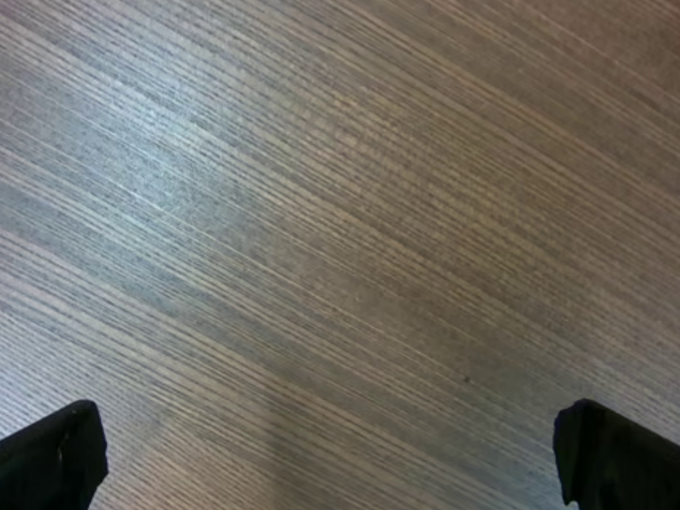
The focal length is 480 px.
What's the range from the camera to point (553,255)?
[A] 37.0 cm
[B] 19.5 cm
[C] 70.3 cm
[B]
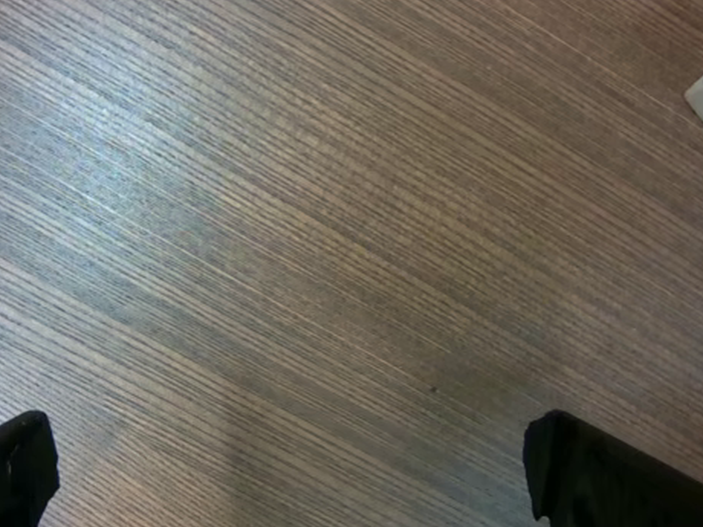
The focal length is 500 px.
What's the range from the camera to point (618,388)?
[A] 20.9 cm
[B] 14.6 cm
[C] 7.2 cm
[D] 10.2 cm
[A]
